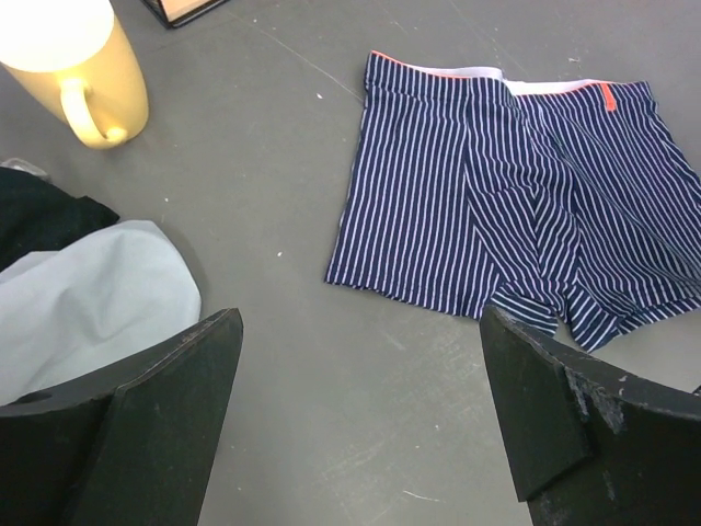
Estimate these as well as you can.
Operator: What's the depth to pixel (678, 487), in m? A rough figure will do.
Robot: 0.06m
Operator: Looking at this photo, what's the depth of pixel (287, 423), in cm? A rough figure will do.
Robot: 32cm
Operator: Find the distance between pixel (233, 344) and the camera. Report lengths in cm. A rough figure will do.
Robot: 14cm
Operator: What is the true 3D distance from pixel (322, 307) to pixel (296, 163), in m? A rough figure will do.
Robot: 0.13m
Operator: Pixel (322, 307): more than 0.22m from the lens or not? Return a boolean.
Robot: true
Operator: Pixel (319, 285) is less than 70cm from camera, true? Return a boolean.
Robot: true
